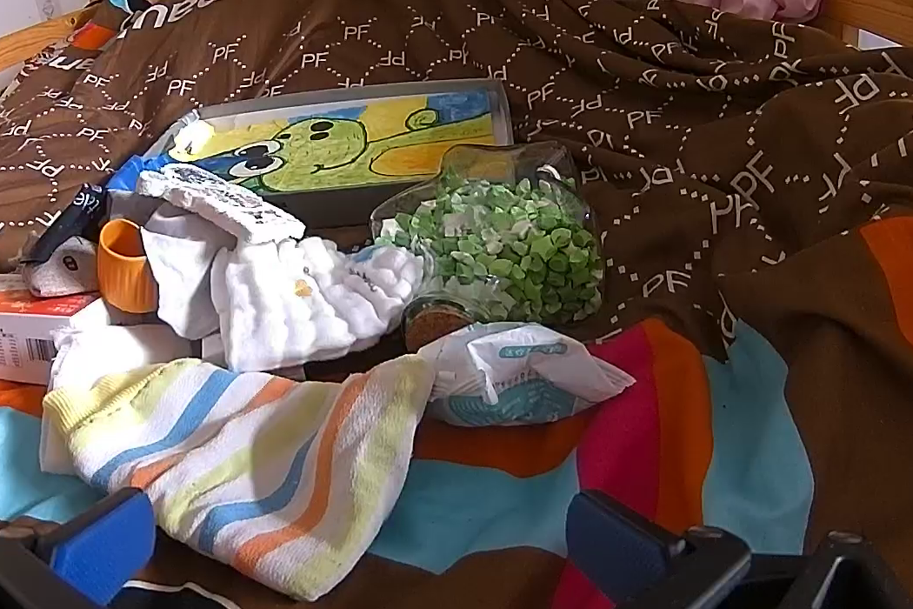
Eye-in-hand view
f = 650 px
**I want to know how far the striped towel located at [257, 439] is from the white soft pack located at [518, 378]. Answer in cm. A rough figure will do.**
12 centimeters

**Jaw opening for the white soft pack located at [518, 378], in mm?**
43 millimeters

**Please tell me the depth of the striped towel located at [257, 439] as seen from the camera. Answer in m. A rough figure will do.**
0.28 meters

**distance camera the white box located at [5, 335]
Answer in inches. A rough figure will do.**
13 inches

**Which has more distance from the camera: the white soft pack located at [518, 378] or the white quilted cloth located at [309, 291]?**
The white quilted cloth

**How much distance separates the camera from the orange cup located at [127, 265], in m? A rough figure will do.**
0.34 meters

